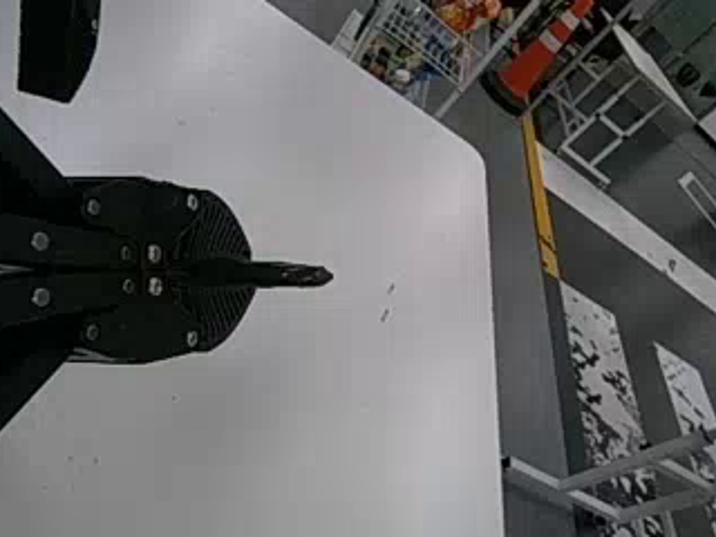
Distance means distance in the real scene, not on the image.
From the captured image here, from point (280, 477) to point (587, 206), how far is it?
3151 mm

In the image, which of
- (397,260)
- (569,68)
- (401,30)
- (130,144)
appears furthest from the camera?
(569,68)

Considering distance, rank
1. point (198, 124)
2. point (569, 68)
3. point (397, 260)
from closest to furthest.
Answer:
point (198, 124)
point (397, 260)
point (569, 68)

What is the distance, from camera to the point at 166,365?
1.096ft

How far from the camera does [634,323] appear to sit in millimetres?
2433

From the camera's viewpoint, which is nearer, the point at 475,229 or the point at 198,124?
the point at 198,124

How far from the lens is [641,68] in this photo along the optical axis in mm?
2833

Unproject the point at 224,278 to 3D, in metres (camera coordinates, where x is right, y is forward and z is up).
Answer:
(-0.047, 0.181, -0.004)

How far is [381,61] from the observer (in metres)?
1.433

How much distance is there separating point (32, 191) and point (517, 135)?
10.720 ft

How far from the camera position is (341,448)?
0.363 meters

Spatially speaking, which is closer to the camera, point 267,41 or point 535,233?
point 267,41

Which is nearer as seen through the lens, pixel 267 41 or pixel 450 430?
pixel 450 430

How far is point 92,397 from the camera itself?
0.301m

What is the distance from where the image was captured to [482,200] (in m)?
0.705

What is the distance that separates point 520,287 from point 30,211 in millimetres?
2065

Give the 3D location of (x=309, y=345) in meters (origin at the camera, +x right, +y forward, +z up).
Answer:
(-0.038, 0.402, -0.063)

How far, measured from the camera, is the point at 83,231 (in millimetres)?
143

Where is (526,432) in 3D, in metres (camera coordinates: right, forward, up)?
(0.559, 1.560, -0.544)

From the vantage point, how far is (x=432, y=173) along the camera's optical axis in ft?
2.196

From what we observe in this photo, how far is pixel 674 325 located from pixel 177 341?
3.219 meters

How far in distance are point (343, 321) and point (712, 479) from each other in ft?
7.844

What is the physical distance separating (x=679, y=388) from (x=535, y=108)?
225.1 cm
